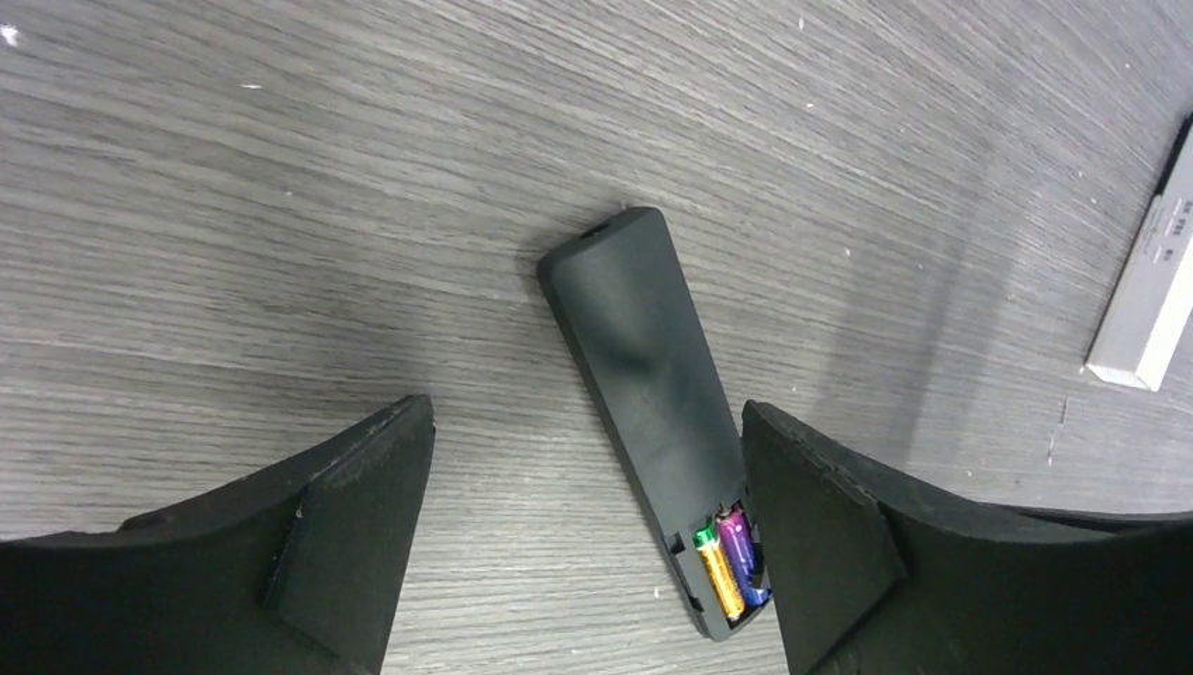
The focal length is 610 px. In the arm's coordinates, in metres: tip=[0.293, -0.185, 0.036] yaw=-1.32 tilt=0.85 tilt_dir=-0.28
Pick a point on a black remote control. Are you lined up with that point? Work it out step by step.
Black remote control: pixel (636, 359)
Where the gripper would land if it went straight down: (542, 392)
Offset right in the image ≈ 0.023 m
Offset up in the image ≈ 0.010 m
Image right, in the arm's axes = (cos(yaw), sin(yaw)) = (cos(-1.32), sin(-1.32)) = (0.248, -0.969)
Image up, in the arm's axes = (-sin(yaw), cos(yaw)) = (0.969, 0.248)
Move = offset right × image right + offset up × image up = 0.023 × (0.248, -0.969) + 0.010 × (0.969, 0.248) = (0.015, -0.020) m
Goal = tip + move = (0.293, -0.185) + (0.015, -0.020) = (0.308, -0.205) m
Length of the move = √(0.015² + (-0.020)²) = 0.025 m
Lined up (within 0.02 m)? 0.025 ≥ 0.02, so no
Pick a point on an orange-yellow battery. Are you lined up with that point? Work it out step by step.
Orange-yellow battery: pixel (716, 571)
Where the gripper would land if it went straight down: (542, 392)
Offset right in the image ≈ 0.057 m
Offset up in the image ≈ -0.065 m
Image right, in the arm's axes = (cos(yaw), sin(yaw)) = (cos(-1.32), sin(-1.32)) = (0.248, -0.969)
Image up, in the arm's axes = (-sin(yaw), cos(yaw)) = (0.969, 0.248)
Move = offset right × image right + offset up × image up = 0.057 × (0.248, -0.969) + (-0.065) × (0.969, 0.248) = (-0.049, -0.071) m
Goal = tip + move = (0.293, -0.185) + (-0.049, -0.071) = (0.244, -0.256) m
Length of the move = √((-0.049)² + (-0.071)²) = 0.086 m
Lined up (within 0.02 m)? 0.086 ≥ 0.02, so no
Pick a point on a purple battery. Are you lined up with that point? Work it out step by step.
Purple battery: pixel (739, 540)
Where the gripper would land if it went straight down: (542, 392)
Offset right in the image ≈ 0.065 m
Offset up in the image ≈ -0.056 m
Image right, in the arm's axes = (cos(yaw), sin(yaw)) = (cos(-1.32), sin(-1.32)) = (0.248, -0.969)
Image up, in the arm's axes = (-sin(yaw), cos(yaw)) = (0.969, 0.248)
Move = offset right × image right + offset up × image up = 0.065 × (0.248, -0.969) + (-0.056) × (0.969, 0.248) = (-0.038, -0.077) m
Goal = tip + move = (0.293, -0.185) + (-0.038, -0.077) = (0.255, -0.262) m
Length of the move = √((-0.038)² + (-0.077)²) = 0.086 m
Lined up (within 0.02 m)? 0.086 ≥ 0.02, so no
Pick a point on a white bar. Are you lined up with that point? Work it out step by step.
White bar: pixel (1147, 303)
Where the gripper would land if it went straight down: (542, 392)
Offset right in the image ≈ 0.336 m
Offset up in the image ≈ 0.010 m
Image right, in the arm's axes = (cos(yaw), sin(yaw)) = (cos(-1.32), sin(-1.32)) = (0.248, -0.969)
Image up, in the arm's axes = (-sin(yaw), cos(yaw)) = (0.969, 0.248)
Move = offset right × image right + offset up × image up = 0.336 × (0.248, -0.969) + 0.010 × (0.969, 0.248) = (0.093, -0.323) m
Goal = tip + move = (0.293, -0.185) + (0.093, -0.323) = (0.386, -0.508) m
Length of the move = √(0.093² + (-0.323)²) = 0.336 m
Lined up (within 0.02 m)? 0.336 ≥ 0.02, so no
